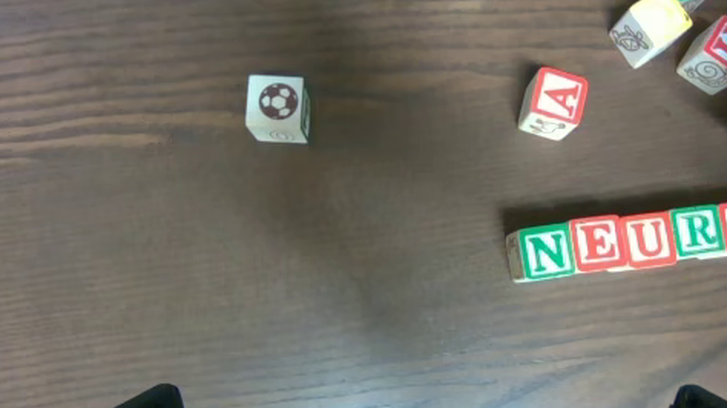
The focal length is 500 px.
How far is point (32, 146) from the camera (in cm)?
29.1
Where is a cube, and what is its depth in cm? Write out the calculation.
Position in the image: (655, 22)
Endpoints: (634, 6), (666, 48)
Span in pixels = √((666 − 634)² + (48 − 6)²) = 53 px
Physical span ≈ 3.2 cm
Distance from the camera = focal length × physical span ÷ span in pixels = 500 × 3.2 ÷ 53 = 30.2 cm
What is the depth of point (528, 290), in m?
0.30
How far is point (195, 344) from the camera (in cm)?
28.5
